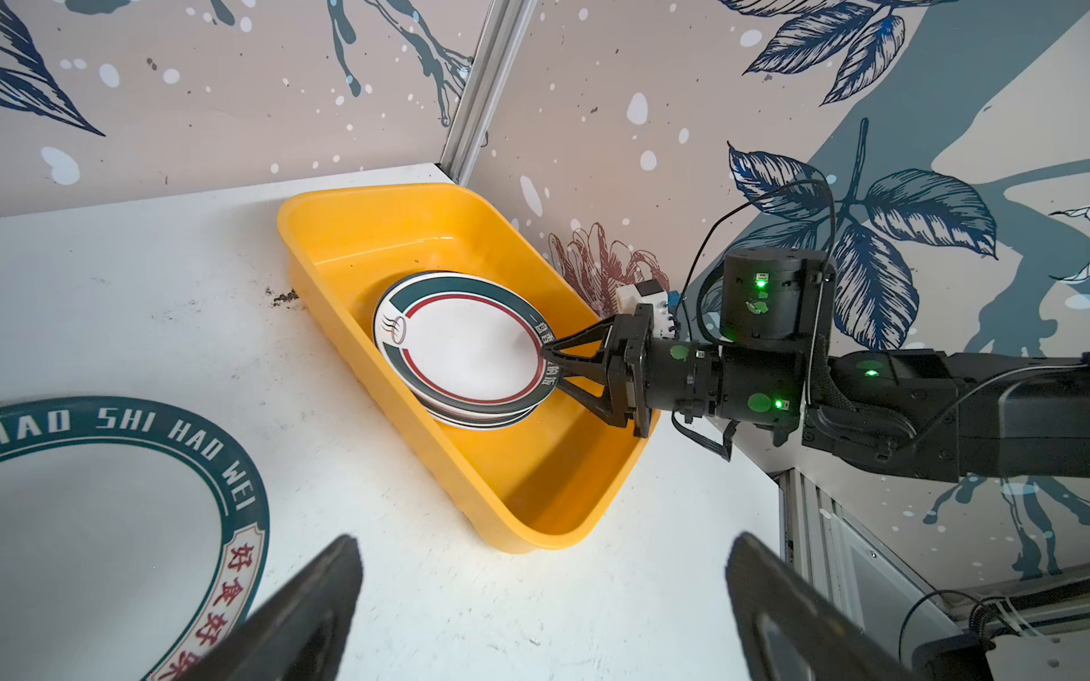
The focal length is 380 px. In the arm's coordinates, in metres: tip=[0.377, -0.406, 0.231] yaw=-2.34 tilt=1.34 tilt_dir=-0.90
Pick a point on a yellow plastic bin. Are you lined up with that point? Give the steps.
Yellow plastic bin: pixel (531, 478)
Where the gripper would land if lowered vertically: below the image
Gap right in the image ~ 0.101 m
Gap up in the image ~ 0.145 m
Image right, in the arm's axes = (cos(yaw), sin(yaw)) = (cos(-2.34), sin(-2.34)) = (-0.696, -0.718)
Image up, in the arm's axes = (-sin(yaw), cos(yaw)) = (0.718, -0.696)
Move = gap right * image right + gap up * image up = 0.101 * (-0.696, -0.718) + 0.145 * (0.718, -0.696) = (0.034, -0.173) m
Target = tip + move = (0.377, -0.406) + (0.034, -0.173) = (0.411, -0.579) m
Length of the move = sqrt(0.034**2 + (-0.173)**2) = 0.176 m
Lined up (within 0.02 m)? 0.176 >= 0.02, so no
